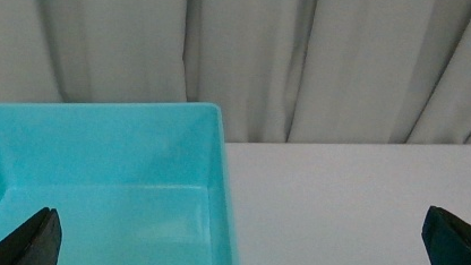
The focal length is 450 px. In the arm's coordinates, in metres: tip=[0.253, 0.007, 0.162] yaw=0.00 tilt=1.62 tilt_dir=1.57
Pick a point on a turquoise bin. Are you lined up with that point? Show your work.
Turquoise bin: at (224, 178)
Going straight down, the gripper lands: below the picture
Gap right in the picture ≈ 0.018 m
Gap up in the picture ≈ 0.209 m
Picture right, in the arm's axes = (cos(yaw), sin(yaw)) = (cos(0.00), sin(0.00)) = (1.000, 0.000)
Picture up, in the arm's axes = (-sin(yaw), cos(yaw)) = (0.000, 1.000)
Move = gap right × picture right + gap up × picture up = 0.018 × (1.000, 0.000) + 0.209 × (0.000, 1.000) = (0.018, 0.209) m
Goal = tip + move = (0.253, 0.007) + (0.018, 0.209) = (0.271, 0.216) m
Distance to move = √(0.018² + 0.209²) = 0.210 m
Lined up (within 0.02 m)? 0.210 ≥ 0.02, so no
